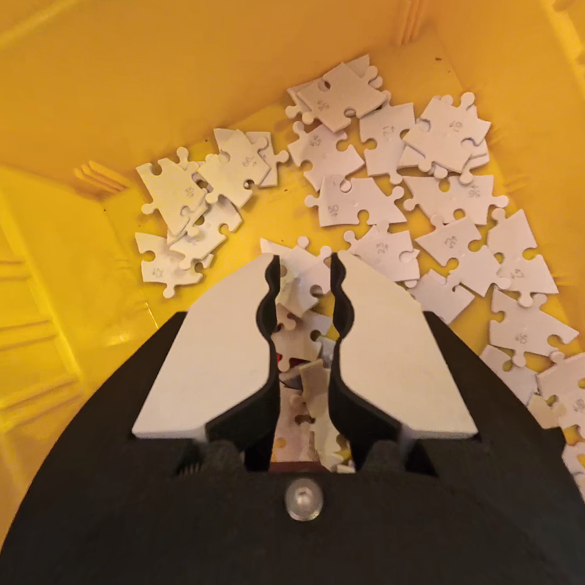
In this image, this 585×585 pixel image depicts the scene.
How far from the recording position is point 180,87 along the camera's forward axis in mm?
121

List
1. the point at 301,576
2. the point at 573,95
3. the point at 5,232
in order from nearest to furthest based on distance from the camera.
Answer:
the point at 301,576
the point at 573,95
the point at 5,232

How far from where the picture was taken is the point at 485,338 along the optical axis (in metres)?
0.143

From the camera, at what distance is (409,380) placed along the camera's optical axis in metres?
0.072

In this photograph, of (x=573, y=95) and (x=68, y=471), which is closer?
(x=68, y=471)

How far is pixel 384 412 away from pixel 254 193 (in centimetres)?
12.1

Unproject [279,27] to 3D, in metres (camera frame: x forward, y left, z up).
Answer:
(0.112, 0.004, 0.098)

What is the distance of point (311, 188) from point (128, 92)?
8.0 centimetres

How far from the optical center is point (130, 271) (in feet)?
0.540

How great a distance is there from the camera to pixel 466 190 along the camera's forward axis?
0.453 feet

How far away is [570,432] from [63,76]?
24.4 cm

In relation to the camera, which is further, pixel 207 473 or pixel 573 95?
pixel 573 95

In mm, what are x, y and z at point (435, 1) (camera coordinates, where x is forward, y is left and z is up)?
(125, -61, 123)

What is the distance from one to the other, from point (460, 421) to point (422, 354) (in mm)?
18

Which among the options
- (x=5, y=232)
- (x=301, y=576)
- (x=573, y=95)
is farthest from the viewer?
(x=5, y=232)

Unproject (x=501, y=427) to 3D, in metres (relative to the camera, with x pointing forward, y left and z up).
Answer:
(0.062, -0.042, -0.027)

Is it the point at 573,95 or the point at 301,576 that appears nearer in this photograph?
the point at 301,576

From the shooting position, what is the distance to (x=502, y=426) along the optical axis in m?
0.062

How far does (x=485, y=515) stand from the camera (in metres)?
0.047

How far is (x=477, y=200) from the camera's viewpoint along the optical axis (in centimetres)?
13.8

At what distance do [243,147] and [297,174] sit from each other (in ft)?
0.094

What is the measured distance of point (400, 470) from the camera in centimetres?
5.7

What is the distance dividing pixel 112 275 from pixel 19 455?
0.261 feet
